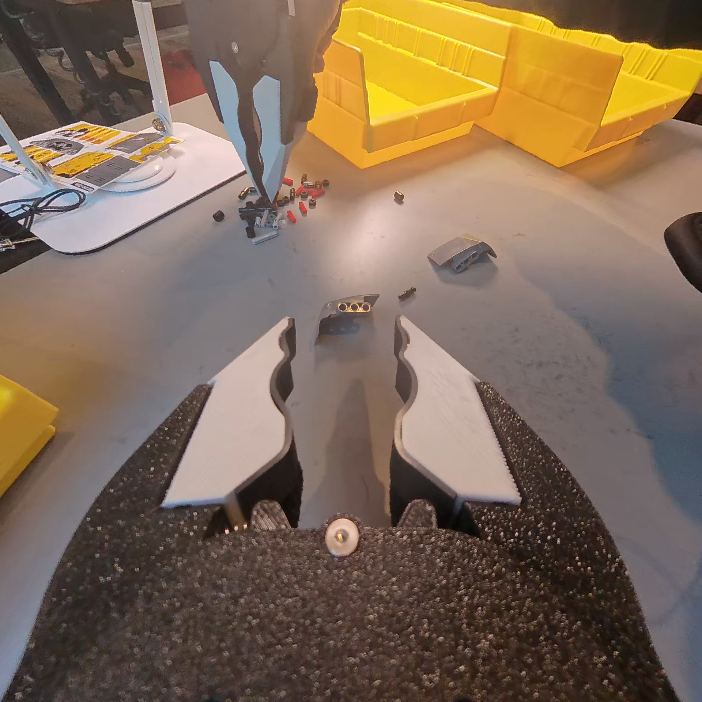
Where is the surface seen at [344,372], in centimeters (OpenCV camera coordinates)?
(-0.4, 1.4, 20.1)

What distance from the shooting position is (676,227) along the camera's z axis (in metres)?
0.28

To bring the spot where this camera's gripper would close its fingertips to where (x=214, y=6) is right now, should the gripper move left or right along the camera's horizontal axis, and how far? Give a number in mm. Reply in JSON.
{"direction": "left", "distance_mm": 90}

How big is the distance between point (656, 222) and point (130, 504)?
0.47m

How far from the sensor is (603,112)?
0.30 metres

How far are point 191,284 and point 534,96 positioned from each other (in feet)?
1.41

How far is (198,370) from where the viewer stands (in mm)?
197

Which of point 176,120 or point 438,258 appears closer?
point 438,258

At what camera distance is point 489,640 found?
0.135 feet

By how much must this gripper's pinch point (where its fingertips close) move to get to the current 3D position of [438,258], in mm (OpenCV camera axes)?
(77, -66, 104)

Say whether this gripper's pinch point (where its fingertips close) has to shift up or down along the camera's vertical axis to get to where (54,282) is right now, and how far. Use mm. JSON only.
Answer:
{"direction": "up", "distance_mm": 40}

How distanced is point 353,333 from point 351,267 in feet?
0.23

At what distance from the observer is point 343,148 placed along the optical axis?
34.8 centimetres

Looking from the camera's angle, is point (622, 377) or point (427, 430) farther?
point (622, 377)

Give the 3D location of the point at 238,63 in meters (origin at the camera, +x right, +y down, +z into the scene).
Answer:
(-0.084, -0.215, 0.220)

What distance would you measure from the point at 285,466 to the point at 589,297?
0.29m

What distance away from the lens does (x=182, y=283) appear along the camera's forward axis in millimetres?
238

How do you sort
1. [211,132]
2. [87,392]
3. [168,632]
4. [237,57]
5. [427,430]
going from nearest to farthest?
[168,632] < [427,430] < [87,392] < [237,57] < [211,132]

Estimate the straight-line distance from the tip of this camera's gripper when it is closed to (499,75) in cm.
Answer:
40.4

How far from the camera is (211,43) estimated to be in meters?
0.21

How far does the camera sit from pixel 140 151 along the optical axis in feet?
1.07

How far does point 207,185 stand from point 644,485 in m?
0.43

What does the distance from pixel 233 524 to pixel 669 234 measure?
1.414ft

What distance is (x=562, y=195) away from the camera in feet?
1.09

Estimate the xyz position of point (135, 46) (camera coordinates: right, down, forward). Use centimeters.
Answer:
(-142.9, -201.2, 194.9)

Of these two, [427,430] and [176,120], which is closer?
[427,430]

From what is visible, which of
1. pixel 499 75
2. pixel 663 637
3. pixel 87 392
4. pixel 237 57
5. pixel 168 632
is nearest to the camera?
pixel 168 632
